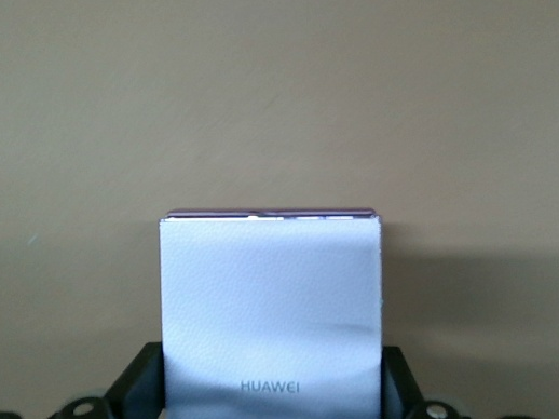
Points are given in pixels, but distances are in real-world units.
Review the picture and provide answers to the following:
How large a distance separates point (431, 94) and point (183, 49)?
0.116 m

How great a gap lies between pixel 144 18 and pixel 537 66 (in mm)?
182

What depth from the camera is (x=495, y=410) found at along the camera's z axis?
179mm

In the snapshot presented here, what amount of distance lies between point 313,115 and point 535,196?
0.106 meters

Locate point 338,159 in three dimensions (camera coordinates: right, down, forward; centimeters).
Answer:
(2.7, -2.3, 18.9)

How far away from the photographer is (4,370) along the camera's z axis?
20.6 centimetres

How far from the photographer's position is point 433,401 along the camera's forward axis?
109 millimetres

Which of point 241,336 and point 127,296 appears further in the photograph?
point 127,296

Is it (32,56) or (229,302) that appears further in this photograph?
(32,56)

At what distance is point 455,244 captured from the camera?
0.598 ft

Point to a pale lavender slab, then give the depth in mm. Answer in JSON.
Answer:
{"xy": [271, 310], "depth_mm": 136}

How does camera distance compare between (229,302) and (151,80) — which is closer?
(229,302)

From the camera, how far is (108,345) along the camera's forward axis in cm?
20.0

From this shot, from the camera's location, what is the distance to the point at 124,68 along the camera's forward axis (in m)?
0.201

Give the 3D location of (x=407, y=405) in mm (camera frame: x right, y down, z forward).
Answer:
(35, 54, 113)

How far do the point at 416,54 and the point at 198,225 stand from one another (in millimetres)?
125

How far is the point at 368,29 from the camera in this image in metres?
0.188

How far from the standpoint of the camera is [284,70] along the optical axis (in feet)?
0.630
